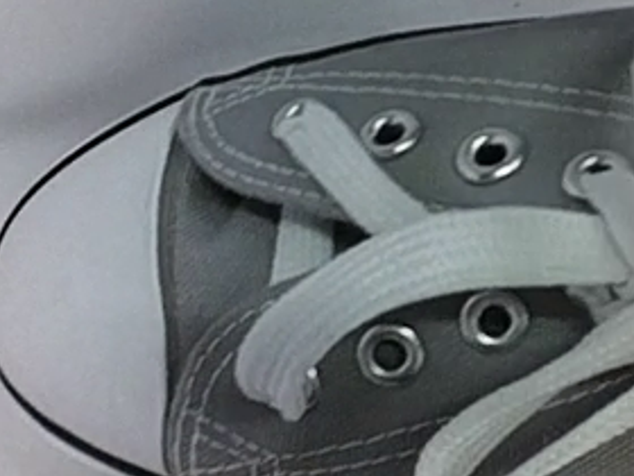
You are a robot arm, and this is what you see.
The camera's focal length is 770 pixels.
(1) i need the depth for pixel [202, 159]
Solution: Approximately 12.7 centimeters
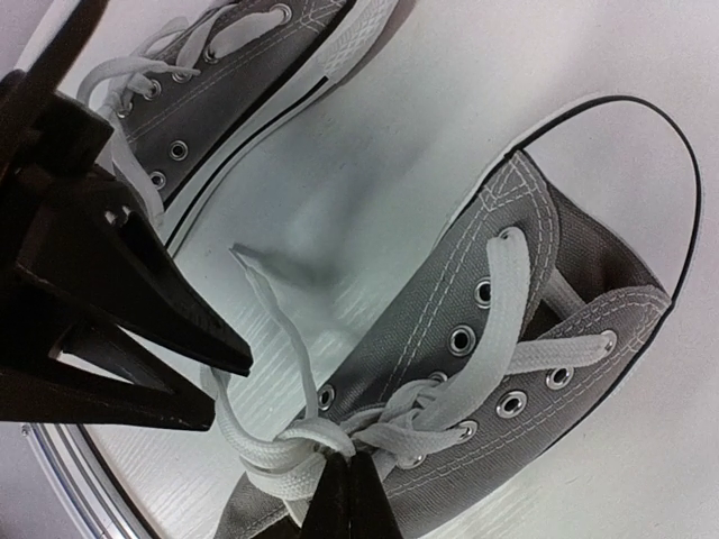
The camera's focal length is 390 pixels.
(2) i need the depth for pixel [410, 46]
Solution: Approximately 16.3 centimeters
